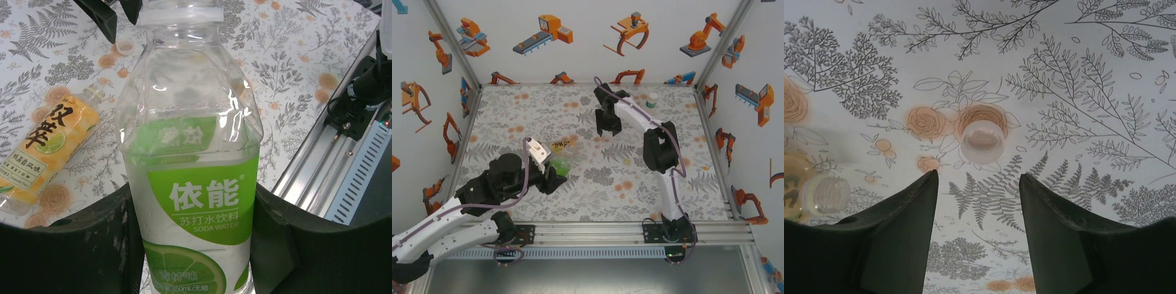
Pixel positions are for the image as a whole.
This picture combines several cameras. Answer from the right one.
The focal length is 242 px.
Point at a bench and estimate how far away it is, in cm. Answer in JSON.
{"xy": [1102, 91], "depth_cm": 16.0}
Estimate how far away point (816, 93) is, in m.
0.169
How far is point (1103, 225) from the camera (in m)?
0.068
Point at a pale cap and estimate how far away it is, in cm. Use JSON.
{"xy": [981, 141], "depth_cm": 18.3}
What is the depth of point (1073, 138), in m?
0.181
